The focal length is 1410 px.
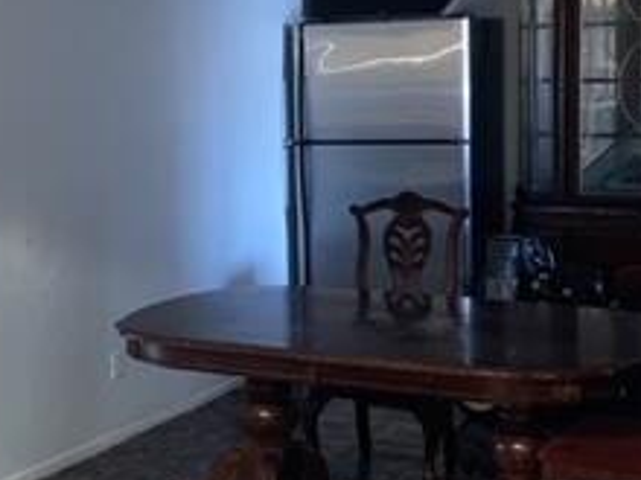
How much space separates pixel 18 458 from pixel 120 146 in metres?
1.21

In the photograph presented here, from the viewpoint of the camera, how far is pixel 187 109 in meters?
5.61

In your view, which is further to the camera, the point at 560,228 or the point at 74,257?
the point at 560,228

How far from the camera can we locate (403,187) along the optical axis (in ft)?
19.7

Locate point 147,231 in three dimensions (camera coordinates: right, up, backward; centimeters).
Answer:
(-67, 3, -541)

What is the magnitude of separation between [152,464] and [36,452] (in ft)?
1.41

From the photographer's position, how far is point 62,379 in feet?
16.3

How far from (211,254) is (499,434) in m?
2.27

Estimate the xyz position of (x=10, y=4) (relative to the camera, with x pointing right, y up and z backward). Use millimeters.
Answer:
(-1016, 773, -4553)

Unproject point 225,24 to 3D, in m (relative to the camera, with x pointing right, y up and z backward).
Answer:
(-0.40, 0.90, -5.85)

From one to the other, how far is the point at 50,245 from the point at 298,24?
180 cm

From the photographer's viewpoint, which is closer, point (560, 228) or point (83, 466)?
point (83, 466)

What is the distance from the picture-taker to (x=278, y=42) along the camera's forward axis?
6.29 metres

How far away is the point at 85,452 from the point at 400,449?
115 cm

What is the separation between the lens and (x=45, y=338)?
4853 mm

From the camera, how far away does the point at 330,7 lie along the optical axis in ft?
20.9

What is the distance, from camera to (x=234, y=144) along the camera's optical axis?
19.6 feet

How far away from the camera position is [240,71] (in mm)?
5992

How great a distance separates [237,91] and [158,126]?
2.13ft

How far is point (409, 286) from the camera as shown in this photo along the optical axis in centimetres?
477
